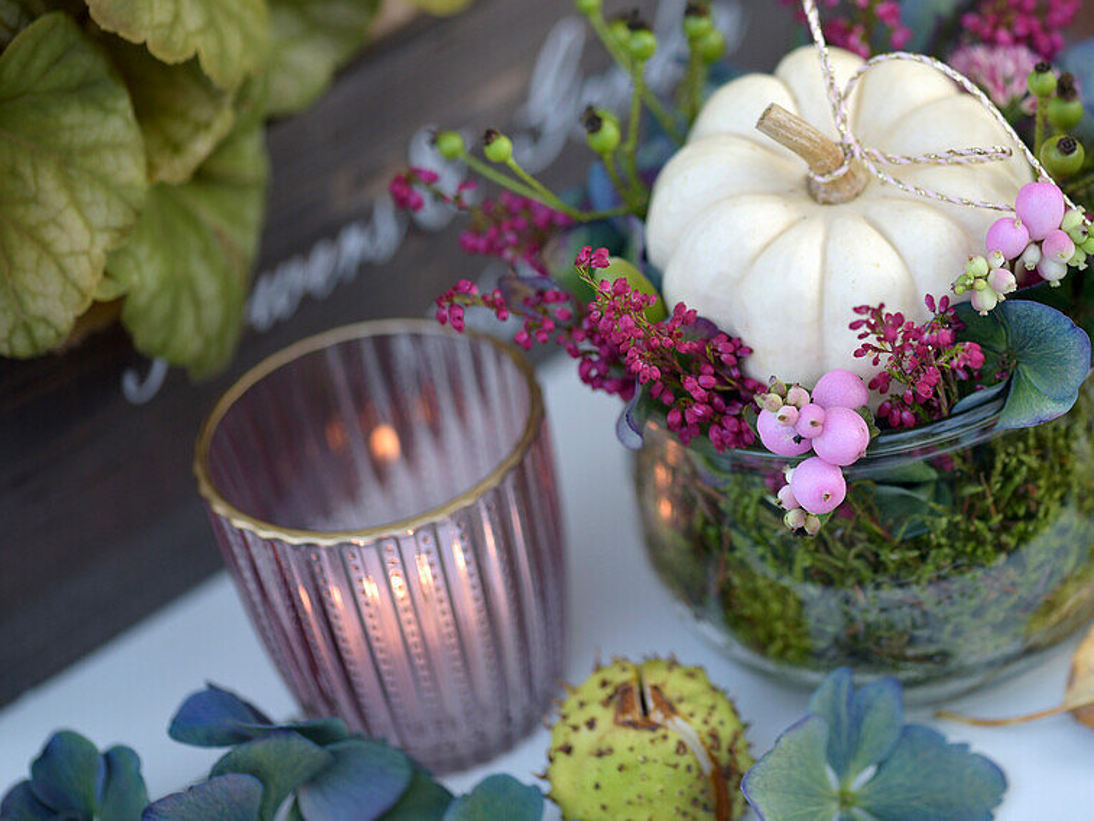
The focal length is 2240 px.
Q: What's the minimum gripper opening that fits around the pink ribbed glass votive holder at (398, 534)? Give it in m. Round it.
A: 0.07
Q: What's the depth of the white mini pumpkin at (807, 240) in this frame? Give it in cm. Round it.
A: 45
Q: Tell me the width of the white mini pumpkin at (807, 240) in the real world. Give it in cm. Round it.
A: 7
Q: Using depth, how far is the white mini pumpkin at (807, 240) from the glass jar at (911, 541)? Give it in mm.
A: 65
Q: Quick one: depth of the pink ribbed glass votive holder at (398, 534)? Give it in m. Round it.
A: 0.46
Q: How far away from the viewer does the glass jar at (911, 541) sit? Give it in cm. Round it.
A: 45
